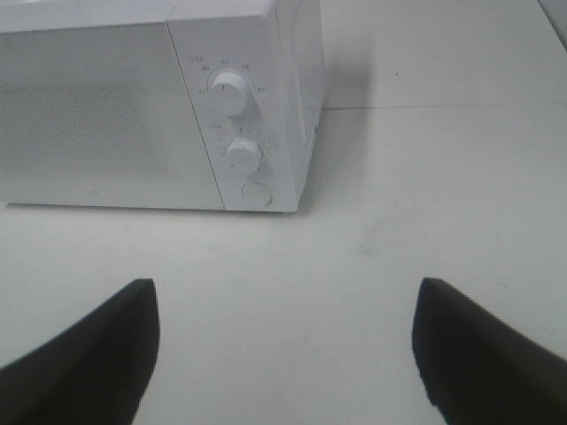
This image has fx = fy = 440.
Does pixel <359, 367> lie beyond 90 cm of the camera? no
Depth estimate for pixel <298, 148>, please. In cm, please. Somewhere near 51.8 cm.
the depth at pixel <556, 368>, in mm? Maybe 78 mm.
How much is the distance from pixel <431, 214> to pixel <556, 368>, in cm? About 45.8 cm apart.
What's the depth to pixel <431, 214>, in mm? 519 mm, roughly.
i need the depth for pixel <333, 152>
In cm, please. Its depth is about 63.2 cm.
